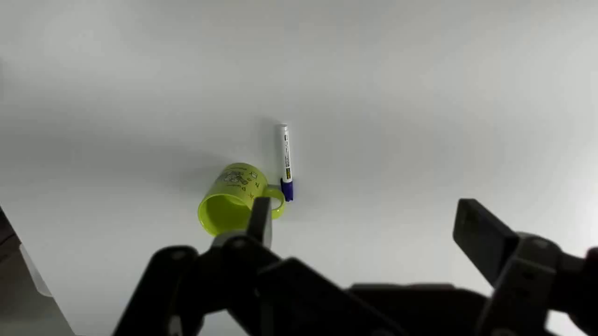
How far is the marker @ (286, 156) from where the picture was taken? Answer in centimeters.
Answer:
54.6
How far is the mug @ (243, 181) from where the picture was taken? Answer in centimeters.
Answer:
51.5
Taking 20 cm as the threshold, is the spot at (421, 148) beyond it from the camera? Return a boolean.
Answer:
True
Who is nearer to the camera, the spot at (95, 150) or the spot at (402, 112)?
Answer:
spot at (402, 112)
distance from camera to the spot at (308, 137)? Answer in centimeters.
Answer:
52.9
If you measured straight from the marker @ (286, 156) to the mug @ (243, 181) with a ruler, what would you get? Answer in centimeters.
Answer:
8.1
